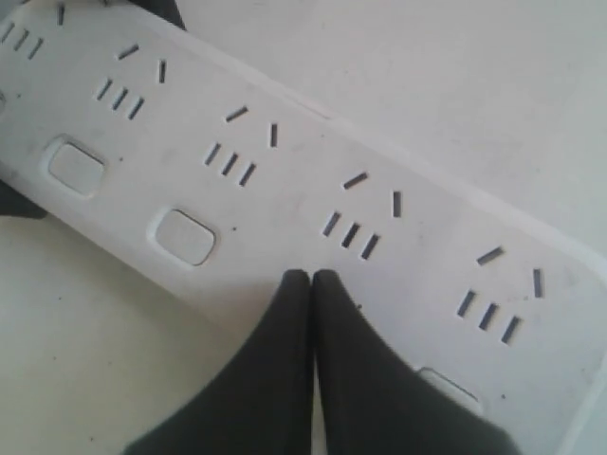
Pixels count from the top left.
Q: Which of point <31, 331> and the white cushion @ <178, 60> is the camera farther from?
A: not visible
Q: Point <522, 380> or point <514, 96>: which one is farther away from the camera?
A: point <514, 96>
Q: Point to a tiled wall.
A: no tiled wall in this image
Q: For this image, determine the depth of point <165, 328>. [cm]
A: 15.6
Q: Point to the strip.
A: <408, 171>
